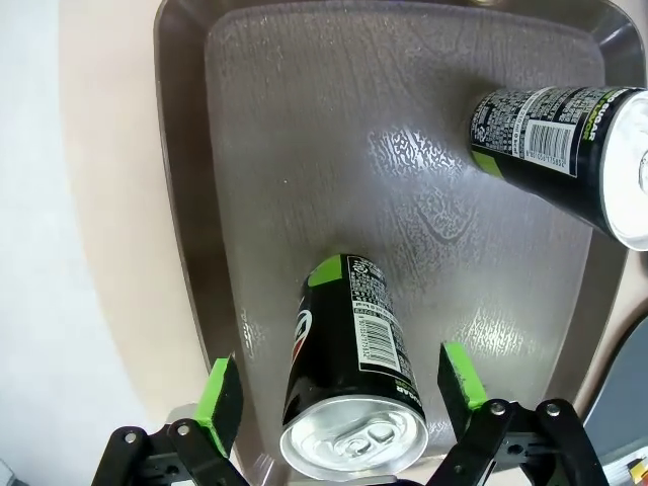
> From the camera, how far is point (139, 150)? Report lengths in mm.
188
> Estimate depth: point (540, 23). Report lengths in mm.
156
> So how far away from us is the can near (349, 365) in this picture? Report lengths in mm.
121
> Of point (577, 295) and point (186, 277), which sits deeper in the scene?
point (577, 295)
> Which has more distance from the camera: point (599, 145) or point (547, 328)?
point (547, 328)
> Please tell me the depth of point (601, 207) as seen from the camera. Report lengths in mm.
84
> Calculate the distance from the can near (349, 365) to point (547, 328). Report lengths in mm.
201
